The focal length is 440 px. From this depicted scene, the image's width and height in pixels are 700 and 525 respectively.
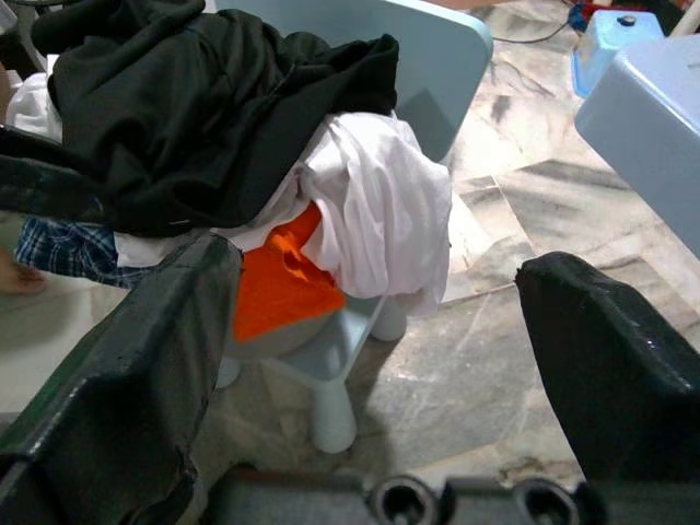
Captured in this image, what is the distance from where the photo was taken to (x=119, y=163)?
0.308 meters

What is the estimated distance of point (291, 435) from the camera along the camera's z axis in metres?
0.872

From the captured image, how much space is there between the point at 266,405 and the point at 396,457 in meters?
0.276

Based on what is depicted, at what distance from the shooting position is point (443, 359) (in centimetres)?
96.4

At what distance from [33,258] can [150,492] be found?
406mm

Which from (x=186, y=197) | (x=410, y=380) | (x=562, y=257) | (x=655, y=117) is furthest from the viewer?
(x=410, y=380)

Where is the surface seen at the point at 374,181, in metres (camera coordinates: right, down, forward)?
(0.020, -0.063, 0.356)

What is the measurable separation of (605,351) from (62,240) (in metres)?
0.409

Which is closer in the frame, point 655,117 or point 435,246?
point 655,117

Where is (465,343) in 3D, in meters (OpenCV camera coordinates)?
(0.255, 0.184, 0.987)

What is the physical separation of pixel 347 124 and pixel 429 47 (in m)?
0.219

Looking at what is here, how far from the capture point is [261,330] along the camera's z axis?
0.421 m

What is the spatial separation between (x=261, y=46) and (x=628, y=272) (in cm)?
105.5

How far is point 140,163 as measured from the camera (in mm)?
319

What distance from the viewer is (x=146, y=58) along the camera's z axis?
354 millimetres

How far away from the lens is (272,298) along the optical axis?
394 mm

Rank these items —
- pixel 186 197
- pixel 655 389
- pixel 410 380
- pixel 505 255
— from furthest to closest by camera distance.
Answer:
pixel 505 255 > pixel 410 380 > pixel 186 197 > pixel 655 389

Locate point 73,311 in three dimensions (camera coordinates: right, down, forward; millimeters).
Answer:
(-641, 117, 1037)

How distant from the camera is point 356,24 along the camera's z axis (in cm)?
53.0

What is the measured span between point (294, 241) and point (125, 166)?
135 millimetres

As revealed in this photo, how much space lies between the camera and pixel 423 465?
0.839 meters

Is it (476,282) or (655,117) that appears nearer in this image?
(655,117)

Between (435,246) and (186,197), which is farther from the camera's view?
(435,246)
